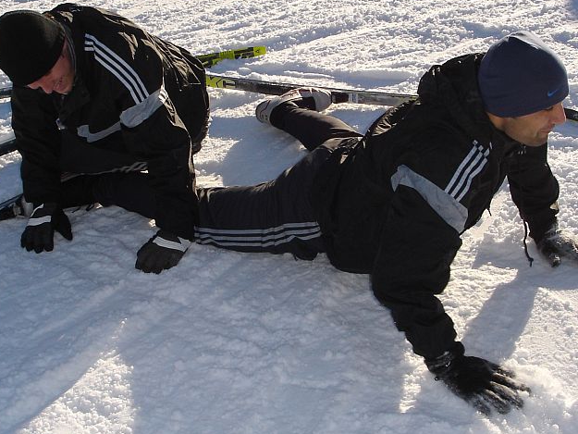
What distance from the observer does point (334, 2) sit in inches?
217

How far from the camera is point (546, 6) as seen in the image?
506 cm

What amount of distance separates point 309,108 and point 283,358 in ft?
5.77

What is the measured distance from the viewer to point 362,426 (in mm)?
2330

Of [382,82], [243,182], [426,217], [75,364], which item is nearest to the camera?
[426,217]

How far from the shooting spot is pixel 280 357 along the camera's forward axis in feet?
8.44

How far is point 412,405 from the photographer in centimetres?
238

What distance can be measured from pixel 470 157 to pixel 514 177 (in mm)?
652

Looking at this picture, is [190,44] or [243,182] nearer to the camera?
[243,182]

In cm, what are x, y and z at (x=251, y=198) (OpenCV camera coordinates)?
(-17, -8, 304)

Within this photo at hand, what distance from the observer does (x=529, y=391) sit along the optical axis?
237 cm

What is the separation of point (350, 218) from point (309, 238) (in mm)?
305

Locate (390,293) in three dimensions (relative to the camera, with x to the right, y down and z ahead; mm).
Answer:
(333, 250, 2271)

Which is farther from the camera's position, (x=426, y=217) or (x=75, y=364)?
(x=75, y=364)

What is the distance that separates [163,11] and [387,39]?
6.42 ft

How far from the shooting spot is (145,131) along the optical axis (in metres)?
2.93

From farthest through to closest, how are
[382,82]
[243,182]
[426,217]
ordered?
[382,82], [243,182], [426,217]

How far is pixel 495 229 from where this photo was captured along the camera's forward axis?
315cm

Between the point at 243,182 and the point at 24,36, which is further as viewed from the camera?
the point at 243,182

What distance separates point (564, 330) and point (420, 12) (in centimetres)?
325

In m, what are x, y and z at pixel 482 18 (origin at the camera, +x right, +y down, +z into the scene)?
(1.42, -1.46, 4.99)

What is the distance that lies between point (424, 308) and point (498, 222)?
110 centimetres

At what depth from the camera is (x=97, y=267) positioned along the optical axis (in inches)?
122
